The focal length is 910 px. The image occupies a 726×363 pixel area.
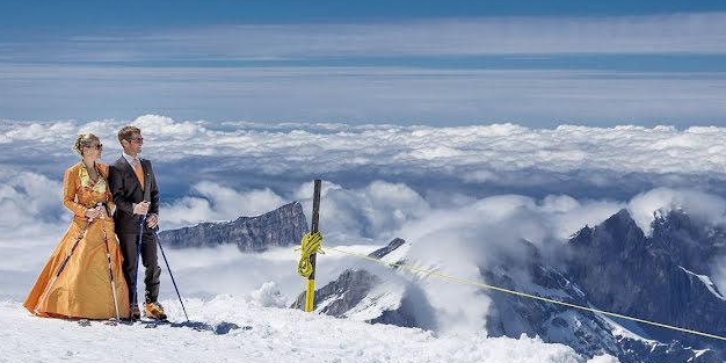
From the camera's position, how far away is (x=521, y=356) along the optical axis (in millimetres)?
16630

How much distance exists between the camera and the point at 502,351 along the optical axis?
16.8m

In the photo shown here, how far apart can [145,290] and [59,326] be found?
6.65 ft

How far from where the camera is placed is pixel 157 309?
1684 centimetres

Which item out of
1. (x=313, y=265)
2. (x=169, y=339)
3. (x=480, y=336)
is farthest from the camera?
(x=313, y=265)

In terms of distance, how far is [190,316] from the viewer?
18779mm

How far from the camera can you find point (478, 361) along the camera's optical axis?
1658 cm

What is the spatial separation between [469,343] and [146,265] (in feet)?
20.2

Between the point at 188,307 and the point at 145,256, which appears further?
the point at 188,307

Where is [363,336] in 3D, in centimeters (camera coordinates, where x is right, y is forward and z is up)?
(2, 1774, -300)

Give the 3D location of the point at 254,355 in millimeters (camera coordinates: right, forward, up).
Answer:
(-1739, 14922, -2802)

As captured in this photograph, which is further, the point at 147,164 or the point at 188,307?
the point at 188,307

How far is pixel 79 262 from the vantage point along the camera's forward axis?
15964 mm

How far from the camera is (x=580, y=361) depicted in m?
16.7

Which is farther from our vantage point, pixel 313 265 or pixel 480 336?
pixel 313 265

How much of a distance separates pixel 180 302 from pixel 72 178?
4.30 m

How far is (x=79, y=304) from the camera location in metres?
15.9

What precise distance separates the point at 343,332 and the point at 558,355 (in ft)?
13.9

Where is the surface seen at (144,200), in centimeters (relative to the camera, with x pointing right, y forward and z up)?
(-385, 1640, -32)

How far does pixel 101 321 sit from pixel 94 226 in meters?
1.63

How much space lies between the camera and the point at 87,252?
52.5 ft

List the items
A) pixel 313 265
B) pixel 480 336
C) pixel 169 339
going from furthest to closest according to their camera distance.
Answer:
pixel 313 265 → pixel 480 336 → pixel 169 339

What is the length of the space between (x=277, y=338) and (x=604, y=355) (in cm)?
612
